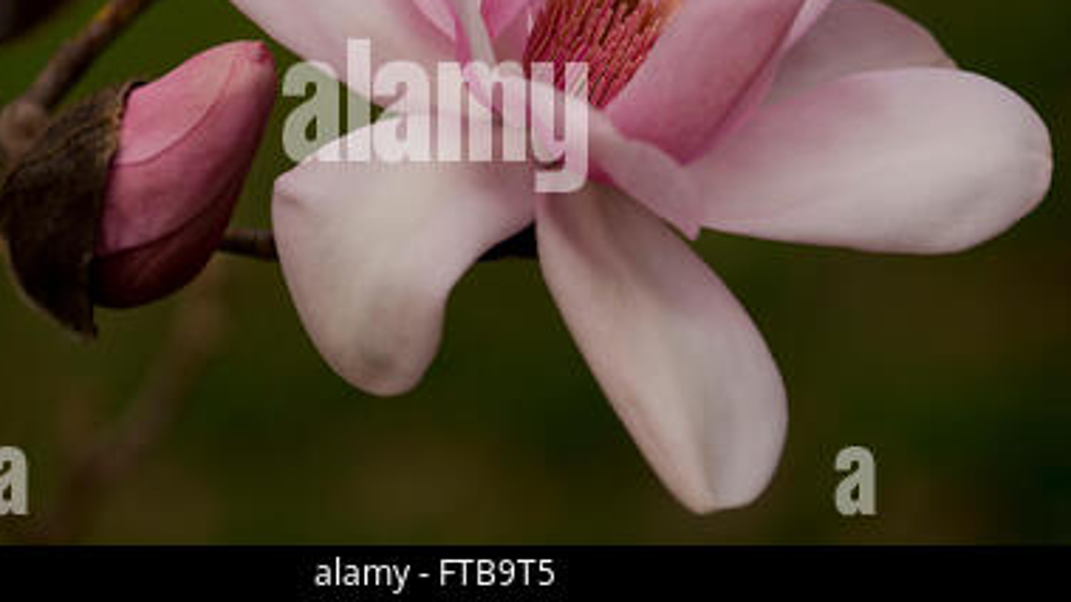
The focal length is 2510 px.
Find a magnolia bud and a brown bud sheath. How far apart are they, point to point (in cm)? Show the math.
Magnolia bud: pixel (137, 185), depth ≈ 38.7 cm
Brown bud sheath: pixel (63, 207), depth ≈ 39.2 cm
Difference across the image ≈ 1.3 cm
Depth difference = 39.2 − 38.7 = 0.5 cm
Total distance = √(difference across the image² + depth difference²) = √(1.3² + 0.5²) = 1.4 cm
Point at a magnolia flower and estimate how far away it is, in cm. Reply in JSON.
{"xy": [659, 83], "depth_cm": 37.9}
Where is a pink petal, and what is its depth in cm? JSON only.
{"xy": [883, 165], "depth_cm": 39.9}
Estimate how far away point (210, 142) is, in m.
0.382
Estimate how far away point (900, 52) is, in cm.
42.6
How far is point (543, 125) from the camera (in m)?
0.374
